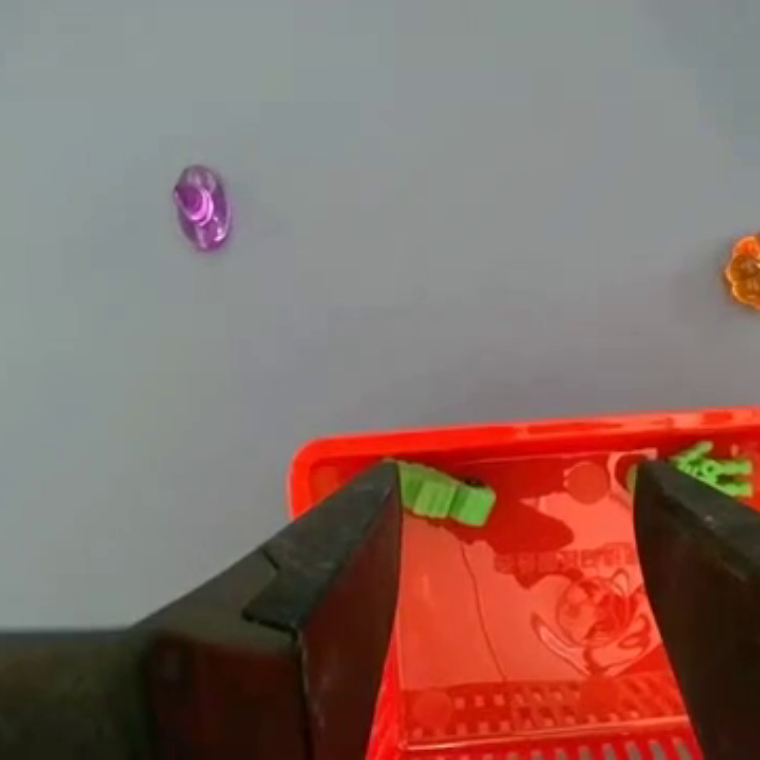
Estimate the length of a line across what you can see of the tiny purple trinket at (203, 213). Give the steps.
Real size ~ 2.5 cm
Edges: (189, 166), (214, 249)
Size in the image = sqrt((214 - 189)**2 + (249 - 166)**2) = 87 px
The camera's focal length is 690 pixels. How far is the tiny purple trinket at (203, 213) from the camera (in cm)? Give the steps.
Distance = focal length * real size / size in the image = 690 * 2.5 / 87 = 19.8 cm
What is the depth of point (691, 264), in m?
0.21
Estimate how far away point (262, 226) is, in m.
0.20
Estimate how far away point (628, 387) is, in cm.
20.9
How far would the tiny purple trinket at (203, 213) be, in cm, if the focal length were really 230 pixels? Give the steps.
Distance = focal length * real size / size in the image = 230 * 2.5 / 87 = 6.6 cm
